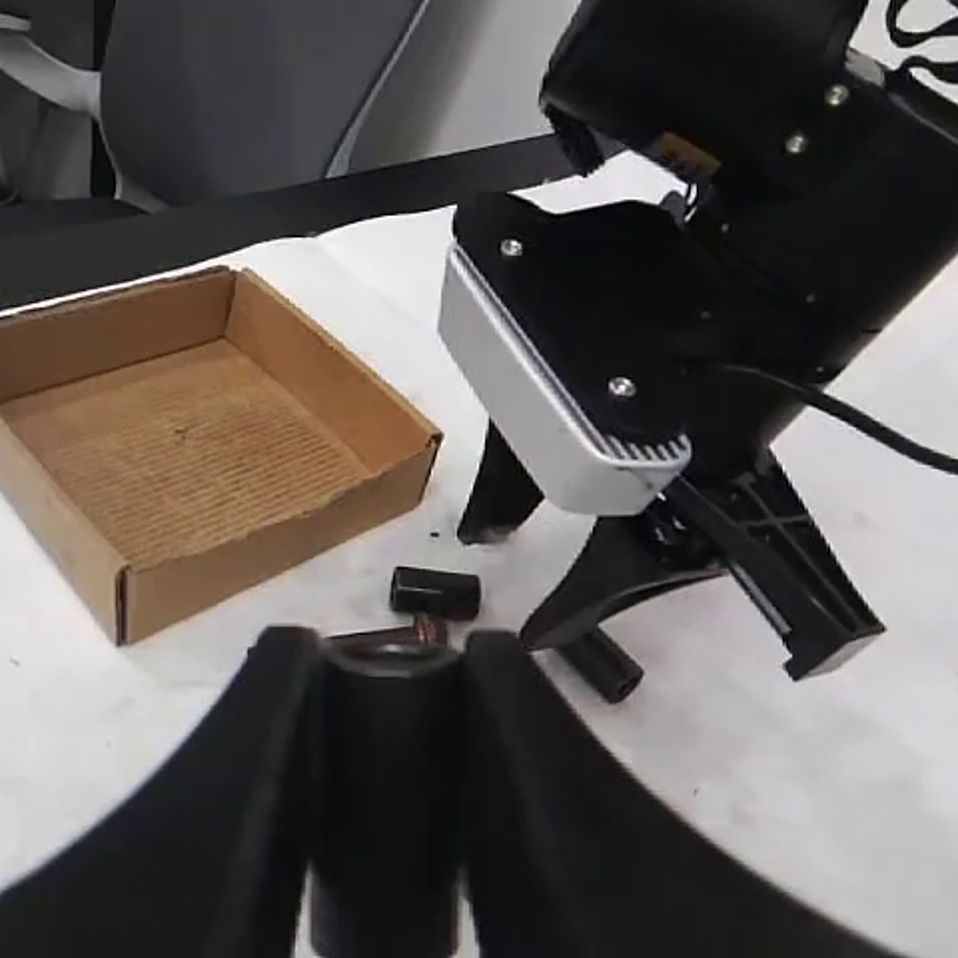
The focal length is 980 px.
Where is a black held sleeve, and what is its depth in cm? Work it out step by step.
Pixel: (382, 797)
Edge pixels: (322, 793), (460, 799)
Apparent size = √((460 - 322)² + (799 - 793)²) = 138 px
True size ≈ 1.5 cm
Distance from the camera = focal length × true size / apparent size = 980 × 1.5 / 138 = 10.7 cm
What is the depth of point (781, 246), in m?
0.221
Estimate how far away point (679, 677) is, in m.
0.384
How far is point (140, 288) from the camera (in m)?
0.460
